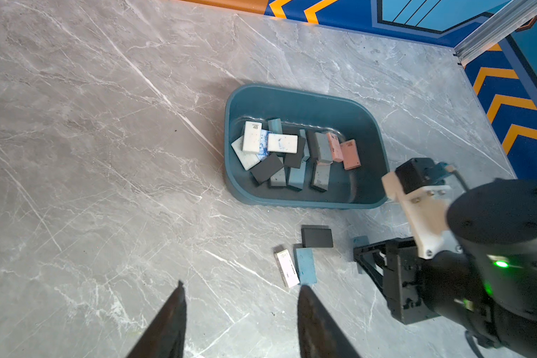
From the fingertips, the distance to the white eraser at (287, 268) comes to 240 millimetres.
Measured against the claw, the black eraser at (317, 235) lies right.
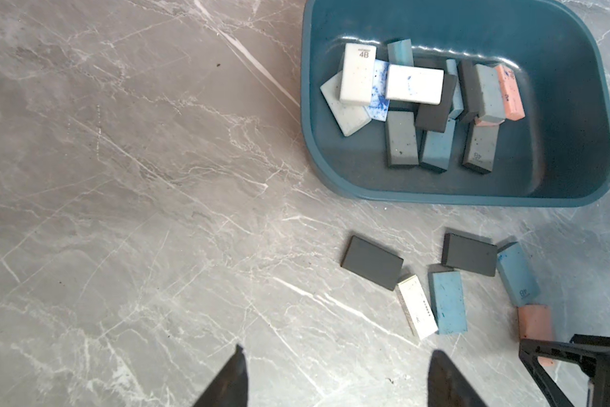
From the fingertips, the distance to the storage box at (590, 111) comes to 289 millimetres.
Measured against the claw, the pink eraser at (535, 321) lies right.
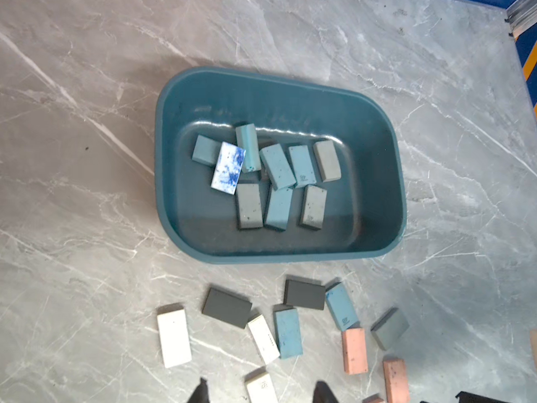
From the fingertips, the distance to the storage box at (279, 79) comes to 260 millimetres.
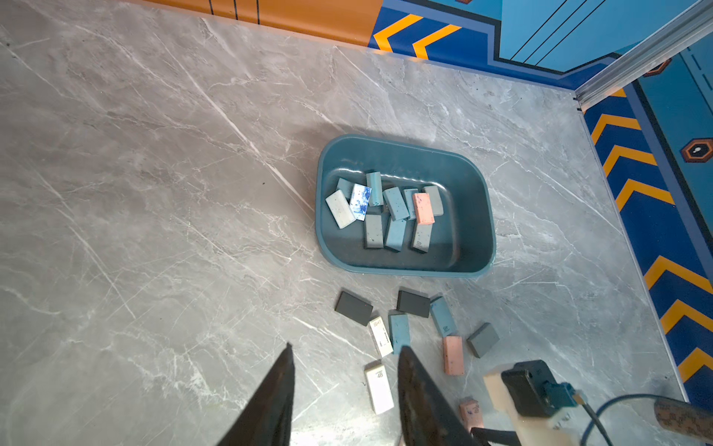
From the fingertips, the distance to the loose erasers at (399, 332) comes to 253 millimetres.
